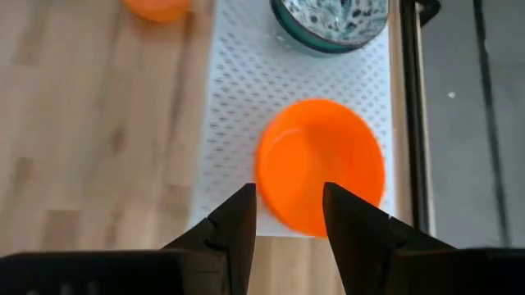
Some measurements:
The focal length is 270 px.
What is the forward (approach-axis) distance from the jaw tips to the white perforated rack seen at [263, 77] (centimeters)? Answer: about 20.0 centimeters
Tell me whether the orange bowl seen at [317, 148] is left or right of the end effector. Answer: right
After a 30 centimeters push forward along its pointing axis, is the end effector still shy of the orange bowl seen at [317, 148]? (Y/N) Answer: N
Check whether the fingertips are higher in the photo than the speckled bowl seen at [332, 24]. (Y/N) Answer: N
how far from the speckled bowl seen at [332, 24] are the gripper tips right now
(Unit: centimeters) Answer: about 24.6 centimeters
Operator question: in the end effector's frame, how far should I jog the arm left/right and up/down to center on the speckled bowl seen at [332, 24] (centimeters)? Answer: right 6.1 centimeters and up 8.0 centimeters
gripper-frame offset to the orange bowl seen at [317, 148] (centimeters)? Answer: right 4.1 centimeters, down 4.0 centimeters and forward 15.9 centimeters
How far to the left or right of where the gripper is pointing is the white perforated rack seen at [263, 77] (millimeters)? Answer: left 14 millimeters
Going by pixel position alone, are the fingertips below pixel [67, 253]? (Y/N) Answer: N
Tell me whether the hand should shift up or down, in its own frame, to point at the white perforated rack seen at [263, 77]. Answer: up
